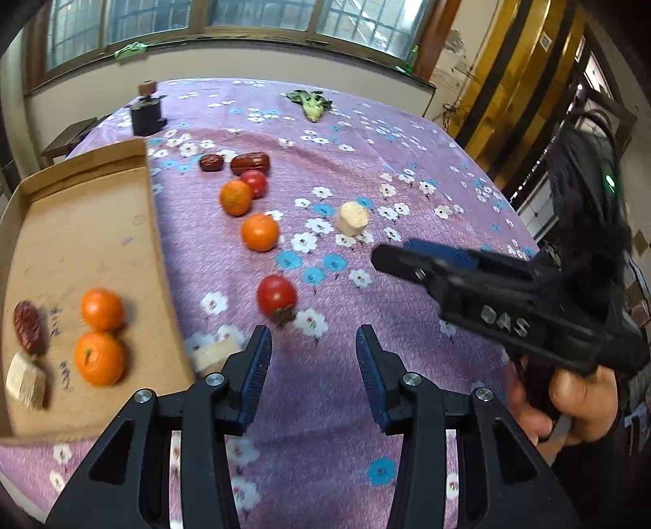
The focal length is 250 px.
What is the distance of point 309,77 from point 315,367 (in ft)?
4.527

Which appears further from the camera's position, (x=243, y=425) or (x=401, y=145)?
(x=401, y=145)

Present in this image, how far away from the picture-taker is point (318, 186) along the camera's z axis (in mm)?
286

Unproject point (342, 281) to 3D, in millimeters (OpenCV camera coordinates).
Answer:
(25, 12, 212)

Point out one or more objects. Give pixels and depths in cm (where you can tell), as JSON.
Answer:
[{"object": "red tomato", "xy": [277, 297], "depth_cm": 16.2}, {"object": "red date", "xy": [29, 328]}, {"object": "pale block", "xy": [214, 356], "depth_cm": 12.9}, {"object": "green leafy vegetable", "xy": [311, 104], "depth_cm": 43.4}, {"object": "cardboard tray", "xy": [153, 228]}, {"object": "wooden knob", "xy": [147, 88], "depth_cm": 24.9}]

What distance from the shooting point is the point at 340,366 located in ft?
0.546

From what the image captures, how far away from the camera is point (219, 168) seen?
0.881ft

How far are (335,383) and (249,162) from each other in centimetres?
23.7

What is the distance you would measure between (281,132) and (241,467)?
419mm

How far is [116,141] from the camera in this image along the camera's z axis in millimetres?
272

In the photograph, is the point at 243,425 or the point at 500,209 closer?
the point at 243,425

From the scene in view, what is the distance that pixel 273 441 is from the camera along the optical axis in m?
0.124

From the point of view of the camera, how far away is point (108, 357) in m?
0.103

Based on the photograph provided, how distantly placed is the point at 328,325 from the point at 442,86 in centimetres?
163.0

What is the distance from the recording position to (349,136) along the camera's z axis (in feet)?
1.338

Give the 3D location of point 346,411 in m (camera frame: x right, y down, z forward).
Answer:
(0.022, 0.097, 0.147)

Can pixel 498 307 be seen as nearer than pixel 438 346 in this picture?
Yes

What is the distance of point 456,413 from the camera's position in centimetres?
6.2
